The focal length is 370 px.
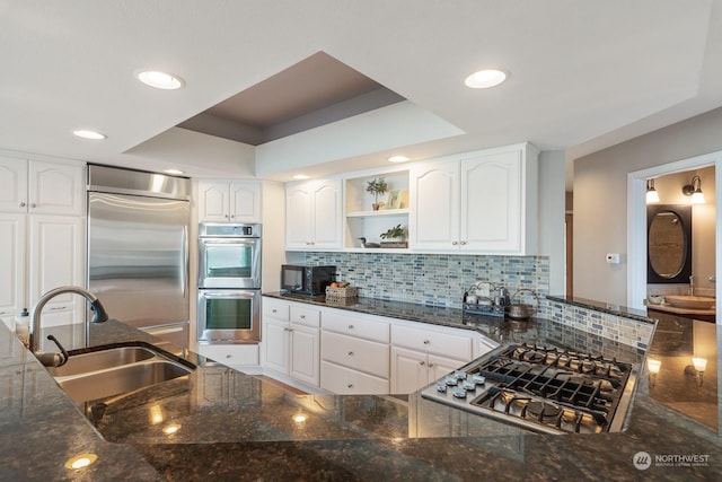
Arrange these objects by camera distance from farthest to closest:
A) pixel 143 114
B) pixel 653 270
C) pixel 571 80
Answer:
pixel 653 270, pixel 143 114, pixel 571 80

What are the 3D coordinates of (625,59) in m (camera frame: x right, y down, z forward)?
(1.00, -0.69, 1.40)

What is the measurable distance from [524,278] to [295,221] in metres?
2.33

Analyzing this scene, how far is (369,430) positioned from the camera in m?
0.84

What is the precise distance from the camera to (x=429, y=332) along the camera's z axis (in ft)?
8.74

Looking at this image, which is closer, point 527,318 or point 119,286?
point 527,318

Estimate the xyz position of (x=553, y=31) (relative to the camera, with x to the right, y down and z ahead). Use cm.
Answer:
(63, -69, 121)

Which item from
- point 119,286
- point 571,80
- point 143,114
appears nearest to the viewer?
point 571,80

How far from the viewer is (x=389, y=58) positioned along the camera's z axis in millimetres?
1374

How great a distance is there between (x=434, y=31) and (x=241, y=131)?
306cm

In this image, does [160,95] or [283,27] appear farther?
[160,95]

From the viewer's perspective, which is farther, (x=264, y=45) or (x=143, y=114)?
(x=143, y=114)

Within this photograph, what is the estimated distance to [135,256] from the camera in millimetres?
3381

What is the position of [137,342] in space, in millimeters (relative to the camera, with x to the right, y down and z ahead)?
(-1133, 514, 1872)

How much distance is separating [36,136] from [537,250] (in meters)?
3.55

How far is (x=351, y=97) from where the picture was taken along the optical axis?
3160 mm

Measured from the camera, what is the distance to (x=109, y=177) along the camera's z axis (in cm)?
324

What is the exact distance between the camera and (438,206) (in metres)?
2.91

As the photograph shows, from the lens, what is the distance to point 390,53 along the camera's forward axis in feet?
4.40

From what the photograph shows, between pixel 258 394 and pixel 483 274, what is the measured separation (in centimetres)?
235

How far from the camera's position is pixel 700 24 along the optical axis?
1.18m

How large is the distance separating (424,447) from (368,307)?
2.48 metres

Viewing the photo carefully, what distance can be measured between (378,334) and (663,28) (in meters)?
2.41
